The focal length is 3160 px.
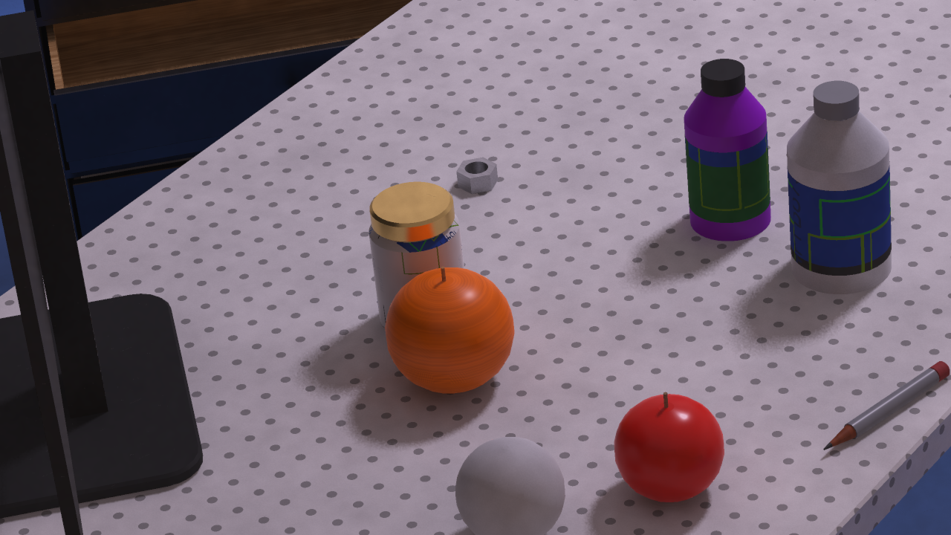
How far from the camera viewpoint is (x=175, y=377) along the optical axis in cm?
209.6

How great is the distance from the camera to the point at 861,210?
2091mm

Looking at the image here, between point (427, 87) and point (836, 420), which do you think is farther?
point (427, 87)

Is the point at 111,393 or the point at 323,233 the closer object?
the point at 111,393

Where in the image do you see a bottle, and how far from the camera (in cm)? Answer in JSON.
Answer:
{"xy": [839, 195], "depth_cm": 208.3}

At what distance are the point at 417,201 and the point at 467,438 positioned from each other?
17.0 cm

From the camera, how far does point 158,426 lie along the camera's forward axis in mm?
2050

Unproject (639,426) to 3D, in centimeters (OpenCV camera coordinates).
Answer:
(10.0, 9.6, 192.3)

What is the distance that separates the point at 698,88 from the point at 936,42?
0.616ft

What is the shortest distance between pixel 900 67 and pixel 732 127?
27.3 cm

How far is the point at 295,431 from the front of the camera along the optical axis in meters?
2.049

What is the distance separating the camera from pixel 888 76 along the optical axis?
7.751 feet

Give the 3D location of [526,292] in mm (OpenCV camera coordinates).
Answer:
(35, 17, 2162)

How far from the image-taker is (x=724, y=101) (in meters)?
2.147

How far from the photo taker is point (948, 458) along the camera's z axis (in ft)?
10.710

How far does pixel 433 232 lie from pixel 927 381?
1.101ft

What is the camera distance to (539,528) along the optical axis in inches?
74.78
